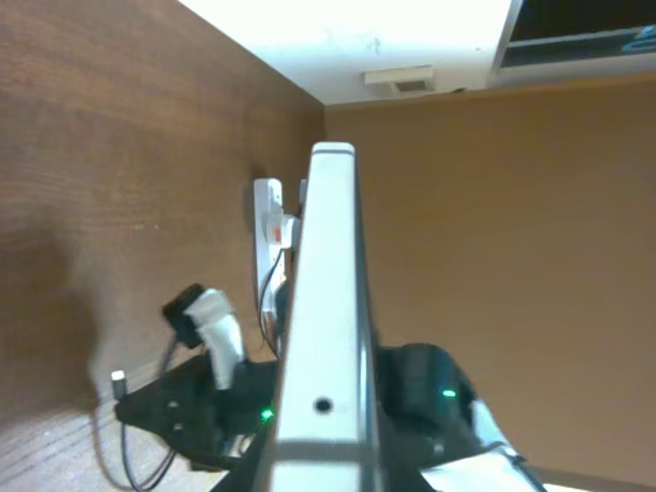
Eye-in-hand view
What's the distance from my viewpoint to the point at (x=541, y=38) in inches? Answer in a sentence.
The picture puts the point at (x=541, y=38) at a depth of 33.1 inches.
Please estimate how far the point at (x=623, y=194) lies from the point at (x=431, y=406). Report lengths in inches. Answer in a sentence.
The 3D distance between the point at (x=623, y=194) and the point at (x=431, y=406) comes to 31.7 inches.
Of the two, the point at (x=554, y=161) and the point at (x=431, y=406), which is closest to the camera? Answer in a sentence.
Between the point at (x=431, y=406) and the point at (x=554, y=161), the nearer to the camera turns out to be the point at (x=431, y=406).
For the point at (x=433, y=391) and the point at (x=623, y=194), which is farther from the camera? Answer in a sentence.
Of the point at (x=433, y=391) and the point at (x=623, y=194), the more distant from the viewpoint is the point at (x=623, y=194).
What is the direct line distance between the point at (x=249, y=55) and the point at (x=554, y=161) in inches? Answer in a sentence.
The real-world distance between the point at (x=249, y=55) and the point at (x=554, y=161) is approximately 25.6 inches.
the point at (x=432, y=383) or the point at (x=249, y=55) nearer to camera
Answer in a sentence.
Of the two, the point at (x=432, y=383) and the point at (x=249, y=55), the one nearest the camera is the point at (x=432, y=383).
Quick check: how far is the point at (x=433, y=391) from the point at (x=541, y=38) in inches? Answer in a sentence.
distance from the point at (x=433, y=391) to the point at (x=541, y=38) is roughly 31.5 inches
